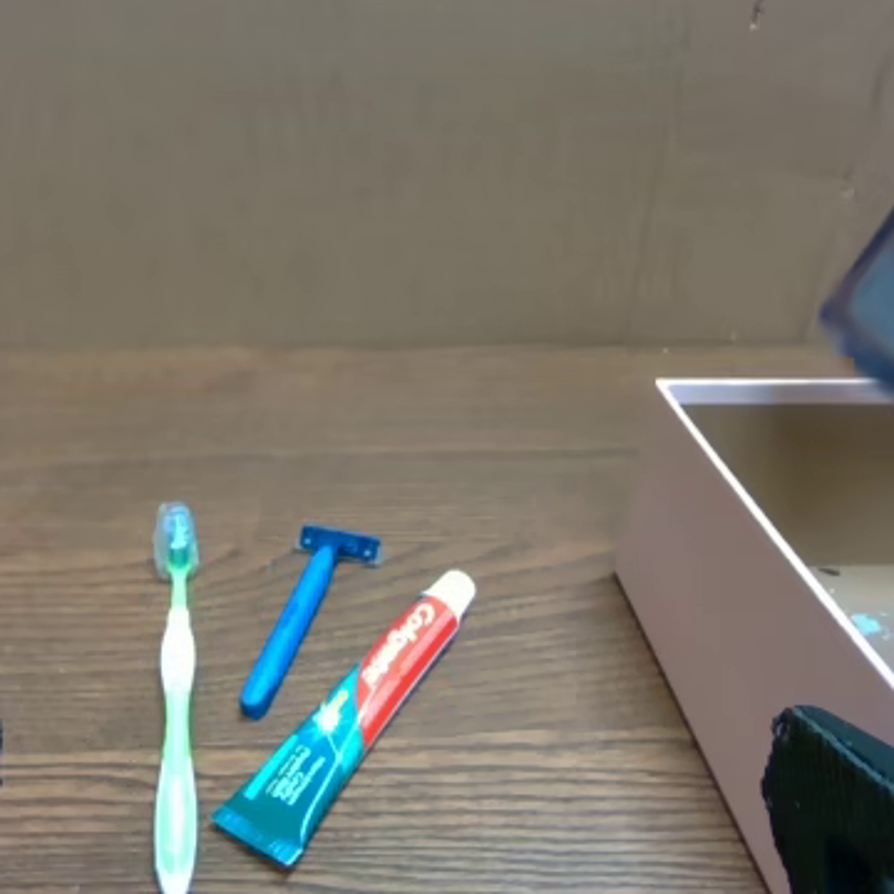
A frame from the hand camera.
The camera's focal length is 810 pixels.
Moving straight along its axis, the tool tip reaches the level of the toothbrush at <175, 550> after 24.2 centimetres.
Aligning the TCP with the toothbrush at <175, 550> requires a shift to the left.
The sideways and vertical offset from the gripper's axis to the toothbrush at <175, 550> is 9.3 centimetres left and 13.2 centimetres down.
